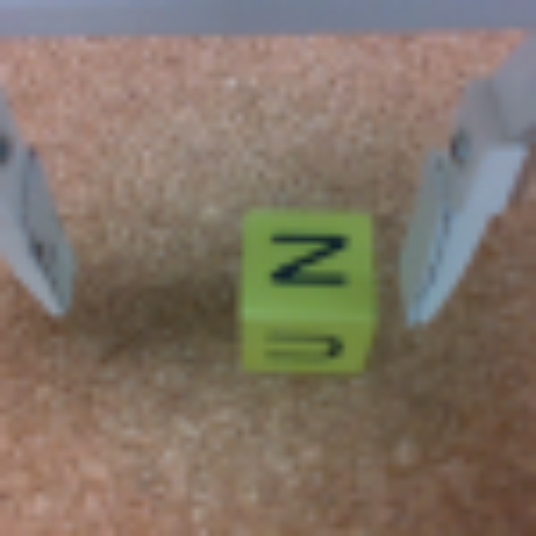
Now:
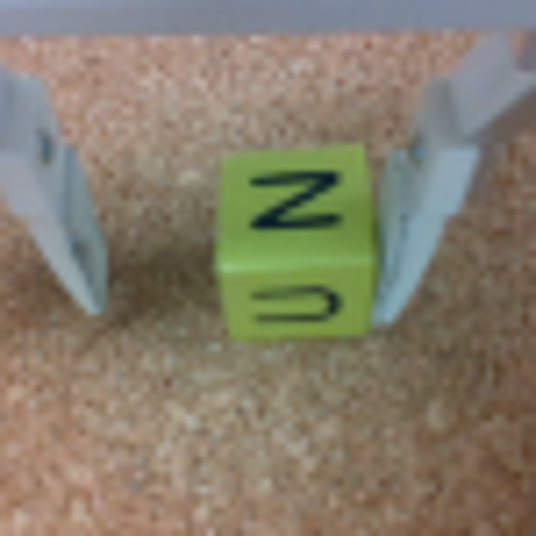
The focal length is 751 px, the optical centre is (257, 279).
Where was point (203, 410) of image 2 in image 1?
[205, 425]
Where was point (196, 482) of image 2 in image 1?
[194, 487]
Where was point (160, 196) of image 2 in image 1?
[185, 227]
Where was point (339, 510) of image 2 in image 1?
[314, 525]
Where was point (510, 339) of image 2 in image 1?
[477, 392]
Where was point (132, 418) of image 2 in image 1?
[143, 424]
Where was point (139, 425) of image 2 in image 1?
[149, 431]
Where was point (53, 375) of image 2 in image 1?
[78, 378]
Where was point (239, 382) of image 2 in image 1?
[239, 404]
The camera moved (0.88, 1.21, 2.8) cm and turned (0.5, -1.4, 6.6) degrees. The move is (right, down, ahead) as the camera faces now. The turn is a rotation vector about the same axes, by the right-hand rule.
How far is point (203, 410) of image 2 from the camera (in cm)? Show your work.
In image 1: (205, 425)
Lens distortion: small
Without the rotation = (205, 425) rotated by (-0.5, 1.4, -6.6) degrees = (241, 436)
Shift in x = 241 - 203 = 38 px
Pixels from centre = 241 - 257 = -16 px
Depth = (focal length × move right - pixels from centre × move ahead) / shift = (751 × 0.88 - (-16) × 2.8) / 38 = (660.88 - (-44.8)) / 38 = 705.68 / 38 = 18.6 cm
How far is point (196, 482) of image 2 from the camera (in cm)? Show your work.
In image 1: (194, 487)
Lens distortion: small
Without the rotation = (194, 487) rotated by (-0.5, 1.4, -6.6) degrees = (237, 499)
Shift in x = 237 - 196 = 41 px
Pixels from centre = 237 - 257 = -20 px
Depth = (focal length × move right - pixels from centre × move ahead) / shift = (751 × 0.88 - (-20) × 2.8) / 41 = (660.88 - (-56)) / 41 = 716.88 / 41 = 17.5 cm
